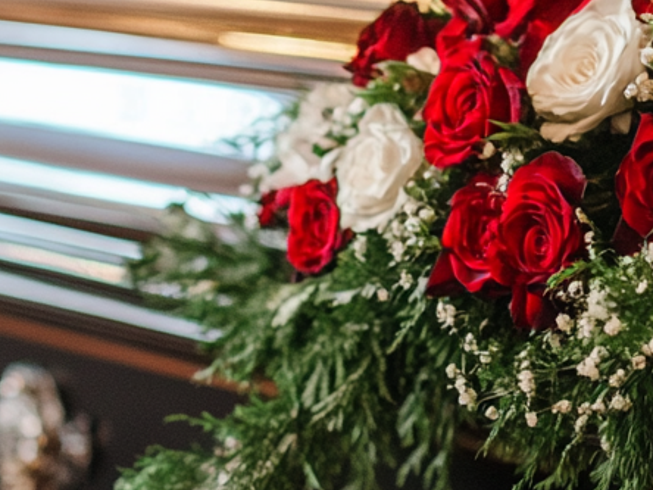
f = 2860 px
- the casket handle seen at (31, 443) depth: 1.60 m
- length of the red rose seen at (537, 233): 0.07 m
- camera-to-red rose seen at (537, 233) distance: 1.14 m
